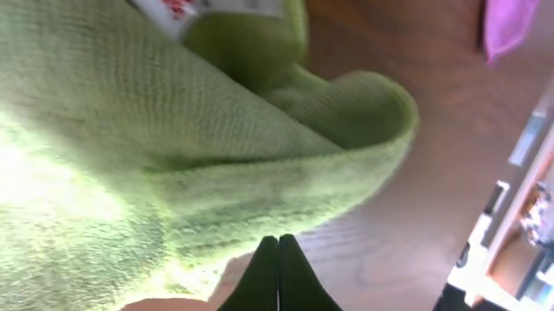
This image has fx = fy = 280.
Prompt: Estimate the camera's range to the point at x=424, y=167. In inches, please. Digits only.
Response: 11.9

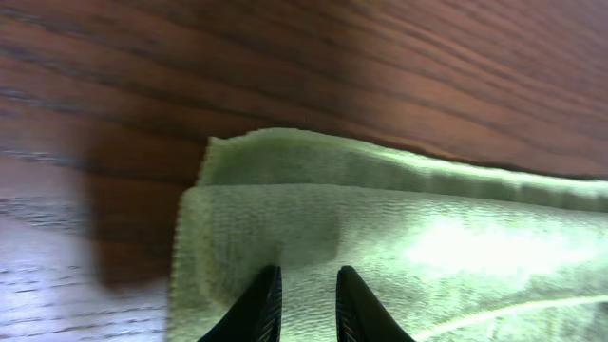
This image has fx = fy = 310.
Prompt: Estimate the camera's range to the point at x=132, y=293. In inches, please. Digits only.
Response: 3.7

